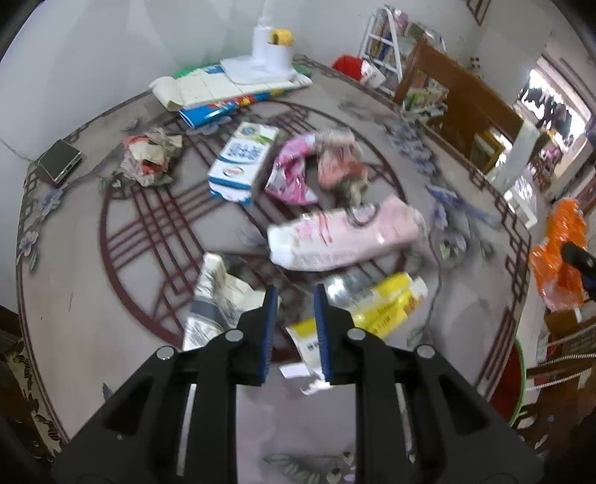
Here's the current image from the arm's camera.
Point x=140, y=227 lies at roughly 22.4 cm from the camera.
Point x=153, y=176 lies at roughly 23.7 cm from the camera.
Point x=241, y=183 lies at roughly 22.7 cm from the camera.
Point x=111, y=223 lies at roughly 21.9 cm from the camera.
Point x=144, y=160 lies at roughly 21.7 cm from the camera.
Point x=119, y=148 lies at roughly 28.7 cm from the camera.
